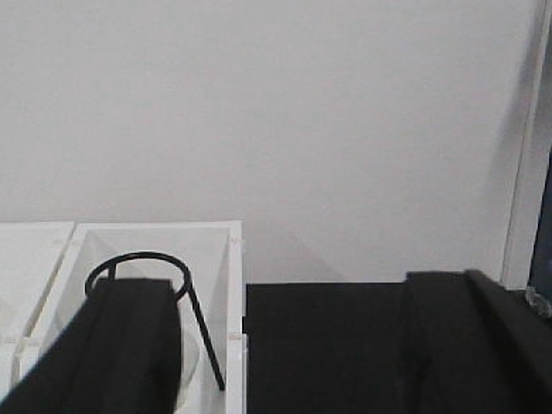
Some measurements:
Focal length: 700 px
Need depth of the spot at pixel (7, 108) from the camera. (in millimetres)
683 mm
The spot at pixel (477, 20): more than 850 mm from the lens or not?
no
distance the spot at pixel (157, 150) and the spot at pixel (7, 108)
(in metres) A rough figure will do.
0.15 m
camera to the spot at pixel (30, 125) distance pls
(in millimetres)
692 mm
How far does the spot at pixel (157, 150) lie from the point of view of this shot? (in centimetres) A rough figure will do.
71 cm
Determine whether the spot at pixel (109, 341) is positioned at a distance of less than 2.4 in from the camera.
no
